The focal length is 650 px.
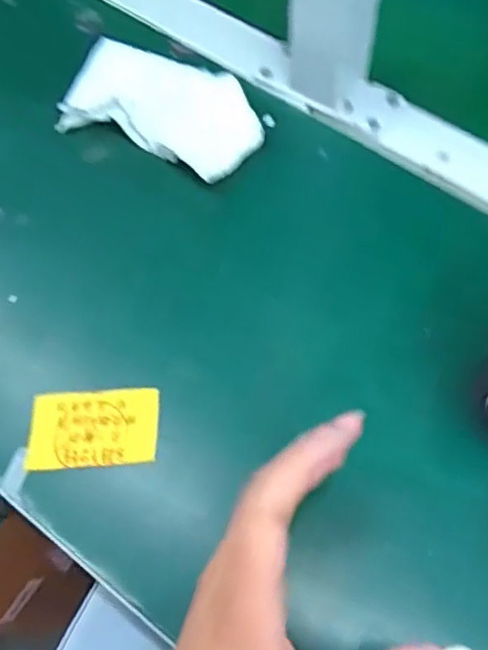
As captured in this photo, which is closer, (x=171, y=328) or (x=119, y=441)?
(x=119, y=441)

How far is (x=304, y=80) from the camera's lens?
16.30 inches

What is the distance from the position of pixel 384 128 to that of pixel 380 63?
0.988 ft

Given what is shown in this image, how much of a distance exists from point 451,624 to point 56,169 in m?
0.35

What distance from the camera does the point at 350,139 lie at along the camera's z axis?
1.370ft

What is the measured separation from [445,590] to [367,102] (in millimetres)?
300

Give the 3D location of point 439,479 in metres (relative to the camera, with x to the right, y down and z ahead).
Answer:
(0.104, 0.082, 0.343)

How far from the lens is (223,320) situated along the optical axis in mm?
409

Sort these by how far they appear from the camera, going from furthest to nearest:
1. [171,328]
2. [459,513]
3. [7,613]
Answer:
[7,613] → [171,328] → [459,513]

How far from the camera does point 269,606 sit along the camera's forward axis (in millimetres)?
231

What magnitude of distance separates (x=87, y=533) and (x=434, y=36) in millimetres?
578

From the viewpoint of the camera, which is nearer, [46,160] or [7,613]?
[46,160]

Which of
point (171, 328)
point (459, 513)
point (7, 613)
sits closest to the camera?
point (459, 513)

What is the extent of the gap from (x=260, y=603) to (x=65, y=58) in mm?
388

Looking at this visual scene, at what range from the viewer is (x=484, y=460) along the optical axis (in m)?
0.33

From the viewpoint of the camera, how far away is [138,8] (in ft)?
1.66

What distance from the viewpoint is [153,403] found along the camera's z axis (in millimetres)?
349

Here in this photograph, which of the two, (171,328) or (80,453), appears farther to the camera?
(171,328)

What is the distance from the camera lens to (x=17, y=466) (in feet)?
1.10

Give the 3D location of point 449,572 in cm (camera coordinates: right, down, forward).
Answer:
(10.6, 12.7, 33.3)

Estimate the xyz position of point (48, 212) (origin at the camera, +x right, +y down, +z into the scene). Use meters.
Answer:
(-0.119, -0.069, 0.403)

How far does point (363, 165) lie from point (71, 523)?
0.27 m

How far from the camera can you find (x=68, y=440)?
342 mm
